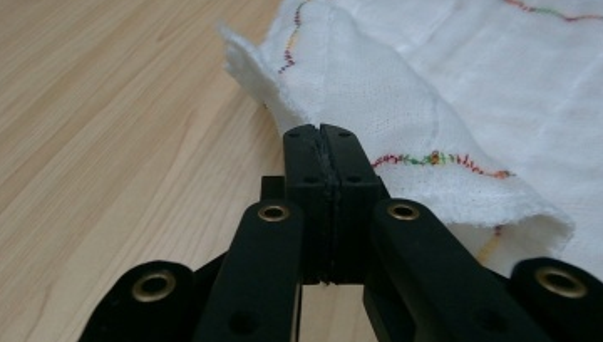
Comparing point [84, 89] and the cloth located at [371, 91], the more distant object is point [84, 89].
